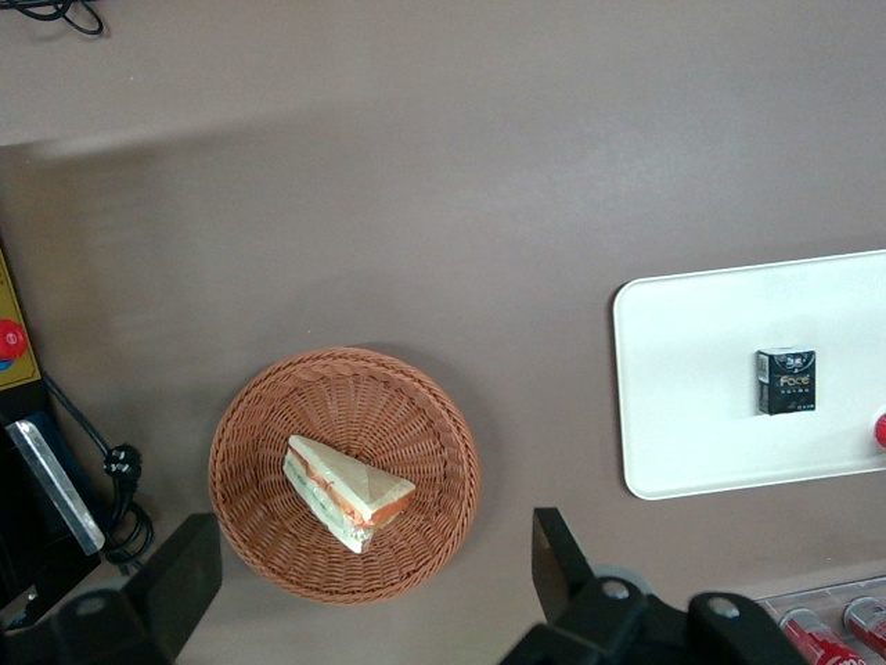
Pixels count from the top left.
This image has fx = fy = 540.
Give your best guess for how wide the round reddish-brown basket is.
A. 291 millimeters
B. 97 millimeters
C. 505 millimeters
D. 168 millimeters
A
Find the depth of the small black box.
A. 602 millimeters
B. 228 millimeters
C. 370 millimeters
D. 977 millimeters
A
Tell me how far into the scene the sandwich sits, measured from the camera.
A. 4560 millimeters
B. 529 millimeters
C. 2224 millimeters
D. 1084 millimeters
B
